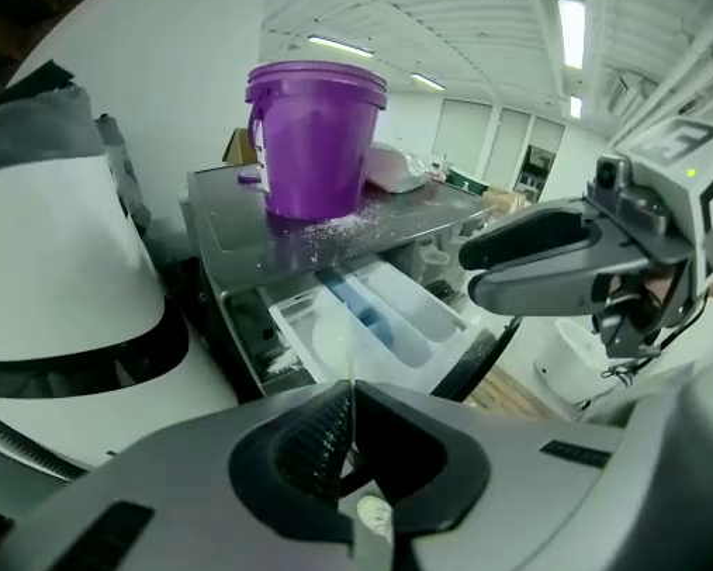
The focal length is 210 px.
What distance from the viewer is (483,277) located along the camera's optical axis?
113 mm

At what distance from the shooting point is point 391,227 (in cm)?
25.3

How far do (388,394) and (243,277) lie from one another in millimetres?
129

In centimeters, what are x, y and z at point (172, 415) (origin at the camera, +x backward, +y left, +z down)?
(-29.7, 35.4, 25.9)

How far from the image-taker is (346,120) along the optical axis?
0.175 metres

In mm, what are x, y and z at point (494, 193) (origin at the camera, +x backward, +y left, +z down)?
(-4015, -3056, -2003)

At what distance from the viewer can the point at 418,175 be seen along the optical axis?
1.174 ft

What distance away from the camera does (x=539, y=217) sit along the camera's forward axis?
121mm

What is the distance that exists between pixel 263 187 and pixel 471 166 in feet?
19.400

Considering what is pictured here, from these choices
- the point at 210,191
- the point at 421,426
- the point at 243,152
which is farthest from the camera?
the point at 243,152

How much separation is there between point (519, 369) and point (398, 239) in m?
1.809

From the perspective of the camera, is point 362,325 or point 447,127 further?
point 447,127

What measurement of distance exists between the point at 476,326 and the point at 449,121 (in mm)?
6009

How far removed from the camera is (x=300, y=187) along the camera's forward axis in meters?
0.216

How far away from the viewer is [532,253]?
0.446 ft

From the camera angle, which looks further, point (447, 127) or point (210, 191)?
point (447, 127)

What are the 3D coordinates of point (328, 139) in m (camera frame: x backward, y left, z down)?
(-0.185, 0.027, -0.145)

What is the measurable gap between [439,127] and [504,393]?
5711 mm

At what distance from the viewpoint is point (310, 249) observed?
7.51 inches

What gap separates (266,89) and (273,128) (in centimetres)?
3.9

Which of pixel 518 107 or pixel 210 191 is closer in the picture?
pixel 210 191

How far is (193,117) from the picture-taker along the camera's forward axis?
31.60 inches

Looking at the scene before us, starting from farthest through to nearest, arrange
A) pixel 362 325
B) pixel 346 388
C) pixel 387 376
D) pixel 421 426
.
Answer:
pixel 362 325 → pixel 387 376 → pixel 346 388 → pixel 421 426
